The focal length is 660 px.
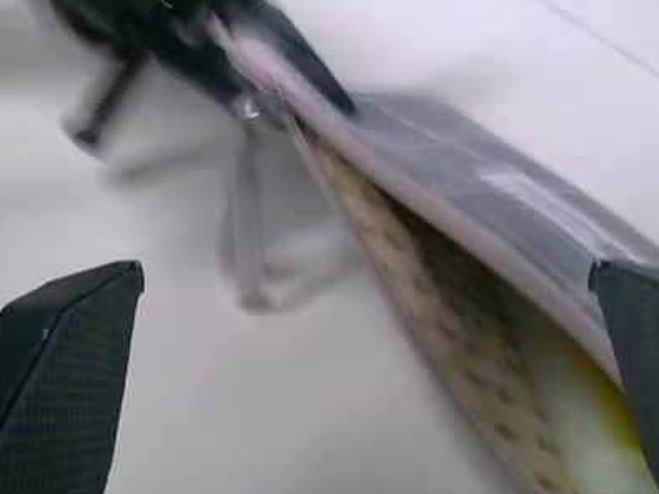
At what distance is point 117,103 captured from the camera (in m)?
0.219

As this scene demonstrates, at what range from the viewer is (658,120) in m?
0.323

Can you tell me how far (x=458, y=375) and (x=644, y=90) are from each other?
0.239 meters

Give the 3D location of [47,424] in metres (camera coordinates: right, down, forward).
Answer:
(-0.029, 0.018, 0.067)

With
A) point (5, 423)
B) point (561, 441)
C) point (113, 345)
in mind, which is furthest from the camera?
point (561, 441)

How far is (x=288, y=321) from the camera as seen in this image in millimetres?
212

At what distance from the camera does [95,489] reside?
0.080m

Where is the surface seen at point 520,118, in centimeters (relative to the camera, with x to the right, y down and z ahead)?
(8.9, -6.0, 30.8)

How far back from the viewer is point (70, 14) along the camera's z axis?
0.200m

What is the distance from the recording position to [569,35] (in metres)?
0.370

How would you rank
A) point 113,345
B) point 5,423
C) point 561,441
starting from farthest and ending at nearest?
1. point 561,441
2. point 113,345
3. point 5,423

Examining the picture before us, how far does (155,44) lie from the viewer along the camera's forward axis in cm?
20.8

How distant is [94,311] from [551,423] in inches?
5.41

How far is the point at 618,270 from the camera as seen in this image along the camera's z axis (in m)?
0.095

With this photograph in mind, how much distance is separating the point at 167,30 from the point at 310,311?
0.333ft

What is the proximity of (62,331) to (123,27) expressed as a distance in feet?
0.494

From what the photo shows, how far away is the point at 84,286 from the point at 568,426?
5.47 inches

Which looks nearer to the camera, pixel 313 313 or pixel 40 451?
pixel 40 451

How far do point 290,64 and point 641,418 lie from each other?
0.461ft

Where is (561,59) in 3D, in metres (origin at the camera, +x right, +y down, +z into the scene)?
(0.124, -0.101, 0.351)

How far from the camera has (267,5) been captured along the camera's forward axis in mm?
204

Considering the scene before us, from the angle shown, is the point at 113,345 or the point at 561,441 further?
the point at 561,441
